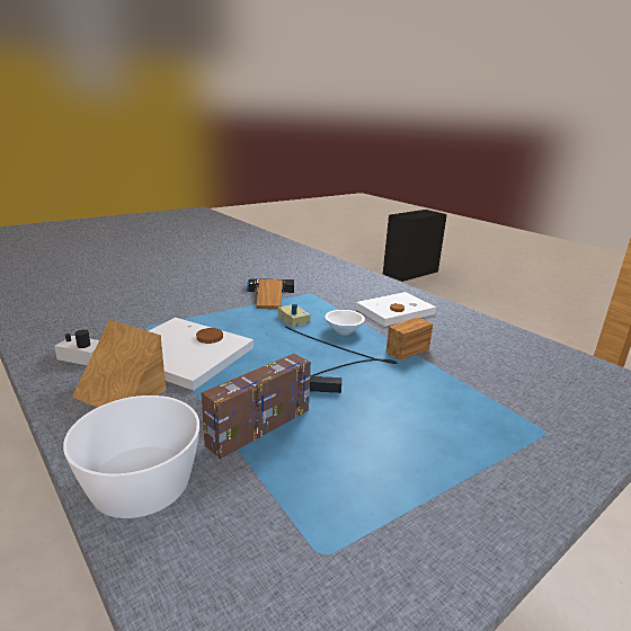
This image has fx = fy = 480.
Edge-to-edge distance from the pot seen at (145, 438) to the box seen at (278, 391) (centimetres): 2.0 centimetres
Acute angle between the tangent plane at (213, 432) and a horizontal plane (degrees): 90 deg
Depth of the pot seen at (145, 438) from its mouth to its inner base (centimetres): 7.2 centimetres
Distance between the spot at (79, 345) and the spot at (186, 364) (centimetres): 20.2 centimetres
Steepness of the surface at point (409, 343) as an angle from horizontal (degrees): 90 deg
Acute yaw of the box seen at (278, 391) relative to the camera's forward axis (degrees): 44 deg
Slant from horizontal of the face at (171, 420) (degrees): 78 deg
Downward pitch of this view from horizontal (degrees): 24 deg
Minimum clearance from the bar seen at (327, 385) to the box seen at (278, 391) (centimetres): 3.9 centimetres
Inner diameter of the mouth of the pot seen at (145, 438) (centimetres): 14.9 centimetres
